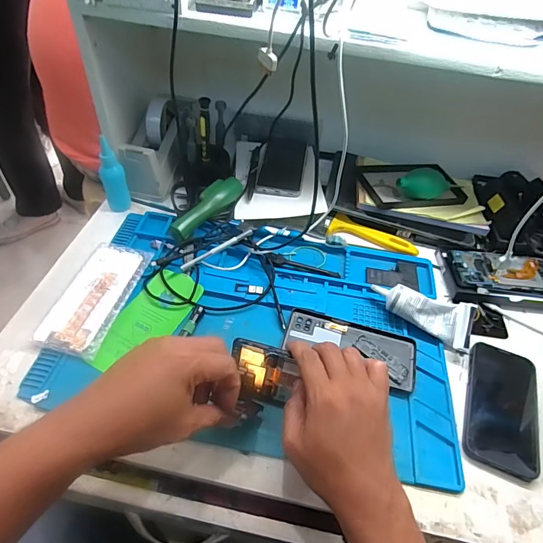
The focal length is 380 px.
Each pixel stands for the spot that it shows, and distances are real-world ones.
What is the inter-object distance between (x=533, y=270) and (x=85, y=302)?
639 mm

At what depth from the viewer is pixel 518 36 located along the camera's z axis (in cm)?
47.1

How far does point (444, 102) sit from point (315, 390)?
2.058ft

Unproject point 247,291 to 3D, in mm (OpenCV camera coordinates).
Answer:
(-33, 27, 524)

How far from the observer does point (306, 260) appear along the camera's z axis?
58.4cm

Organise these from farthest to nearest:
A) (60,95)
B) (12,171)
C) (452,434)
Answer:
(12,171) → (60,95) → (452,434)

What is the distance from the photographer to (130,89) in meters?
0.605

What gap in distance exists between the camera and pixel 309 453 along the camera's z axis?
32.4 cm

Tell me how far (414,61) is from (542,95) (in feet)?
1.088

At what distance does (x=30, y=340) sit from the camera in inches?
18.01

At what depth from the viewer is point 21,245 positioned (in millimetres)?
1577

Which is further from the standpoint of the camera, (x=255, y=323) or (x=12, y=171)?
(x=12, y=171)

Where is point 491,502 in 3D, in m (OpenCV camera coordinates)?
(0.219, 0.230, 0.383)

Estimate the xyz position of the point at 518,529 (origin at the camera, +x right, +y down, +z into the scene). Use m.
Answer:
(0.238, 0.248, 0.370)

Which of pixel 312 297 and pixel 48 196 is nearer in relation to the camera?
pixel 312 297

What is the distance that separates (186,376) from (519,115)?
694 millimetres

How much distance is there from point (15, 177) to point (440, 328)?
5.173 ft

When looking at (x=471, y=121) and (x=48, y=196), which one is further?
(x=48, y=196)

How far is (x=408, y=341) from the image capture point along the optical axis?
493 millimetres

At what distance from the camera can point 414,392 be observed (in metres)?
0.446

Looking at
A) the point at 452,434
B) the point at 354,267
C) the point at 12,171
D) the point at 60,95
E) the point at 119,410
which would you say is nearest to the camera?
the point at 119,410

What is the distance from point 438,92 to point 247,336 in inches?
22.76

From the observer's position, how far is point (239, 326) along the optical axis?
0.494m
